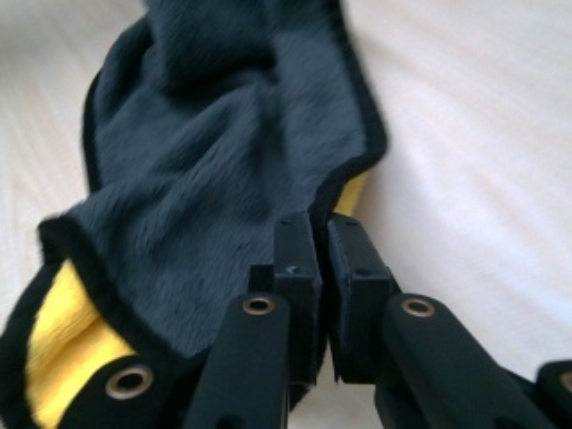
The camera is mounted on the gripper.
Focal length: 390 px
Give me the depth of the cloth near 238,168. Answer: Looks like 15.5 cm.
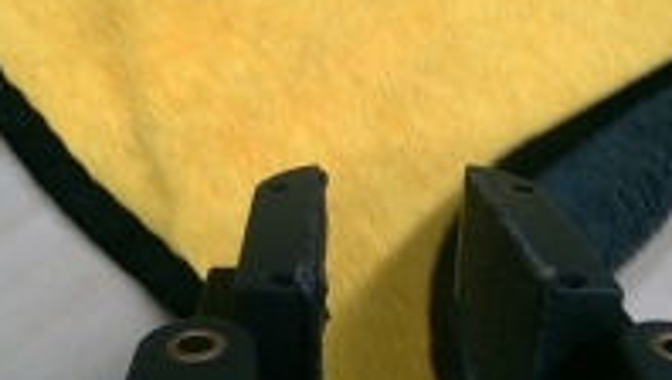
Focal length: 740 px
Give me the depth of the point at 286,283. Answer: Looks like 7.9 cm.
